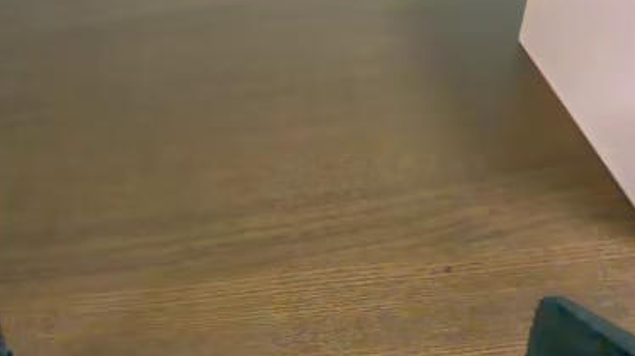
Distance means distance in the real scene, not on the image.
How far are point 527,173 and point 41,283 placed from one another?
0.875ft

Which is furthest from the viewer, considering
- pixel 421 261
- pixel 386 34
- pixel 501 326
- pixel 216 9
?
pixel 216 9

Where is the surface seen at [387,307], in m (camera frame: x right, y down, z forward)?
(0.032, 0.059, 0.263)

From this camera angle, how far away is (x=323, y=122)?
13.85 inches

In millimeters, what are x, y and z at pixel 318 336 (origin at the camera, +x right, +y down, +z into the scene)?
(0, 71, 255)

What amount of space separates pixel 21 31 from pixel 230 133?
10.04 inches

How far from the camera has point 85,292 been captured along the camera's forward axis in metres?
0.275

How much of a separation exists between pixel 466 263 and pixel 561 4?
17.3 cm

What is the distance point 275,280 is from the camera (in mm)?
275

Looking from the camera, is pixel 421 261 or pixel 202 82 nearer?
pixel 421 261

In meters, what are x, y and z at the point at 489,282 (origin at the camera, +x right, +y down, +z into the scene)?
(0.080, 0.048, 0.269)

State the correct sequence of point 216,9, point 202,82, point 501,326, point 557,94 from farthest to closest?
1. point 216,9
2. point 202,82
3. point 557,94
4. point 501,326

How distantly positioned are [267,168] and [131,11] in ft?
0.798

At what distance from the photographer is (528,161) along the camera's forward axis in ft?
1.046

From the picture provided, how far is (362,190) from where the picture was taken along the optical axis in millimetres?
311

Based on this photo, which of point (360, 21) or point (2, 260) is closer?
point (2, 260)

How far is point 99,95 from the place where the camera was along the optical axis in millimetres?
388

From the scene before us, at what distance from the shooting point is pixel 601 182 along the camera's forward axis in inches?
12.07

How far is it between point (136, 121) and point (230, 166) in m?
0.084

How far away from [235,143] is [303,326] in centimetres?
13.2

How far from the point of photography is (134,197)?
31.7 cm

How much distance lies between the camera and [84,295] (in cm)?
27.4

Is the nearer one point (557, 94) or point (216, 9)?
point (557, 94)
